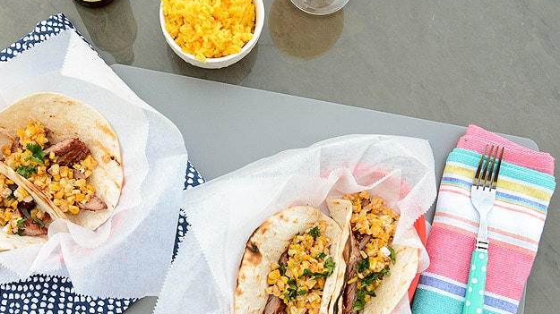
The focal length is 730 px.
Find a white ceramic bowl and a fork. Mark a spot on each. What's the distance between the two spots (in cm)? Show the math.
White ceramic bowl: at (220, 59), depth ≈ 68.4 cm
Fork: at (483, 243), depth ≈ 68.7 cm
Difference across the image ≈ 30.1 cm
Depth difference = 68.7 - 68.4 = 0.3 cm
Distance = sqrt(difference across the image^2 + depth difference^2) = sqrt(30.1^2 + 0.3^2) = 30.1 cm
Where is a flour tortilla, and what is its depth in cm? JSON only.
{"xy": [262, 266], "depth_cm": 69.2}
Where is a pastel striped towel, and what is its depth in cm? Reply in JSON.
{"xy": [503, 250], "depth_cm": 69.3}
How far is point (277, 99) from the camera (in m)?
0.734
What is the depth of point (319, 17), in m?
0.754
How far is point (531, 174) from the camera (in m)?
0.706
